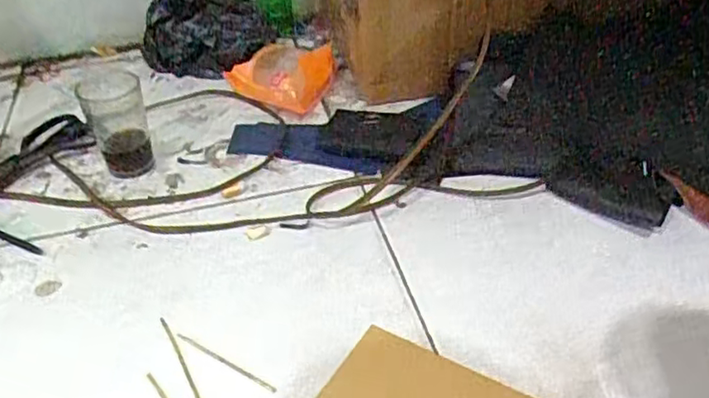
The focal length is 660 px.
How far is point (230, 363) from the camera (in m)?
0.54
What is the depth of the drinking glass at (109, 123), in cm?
72.3
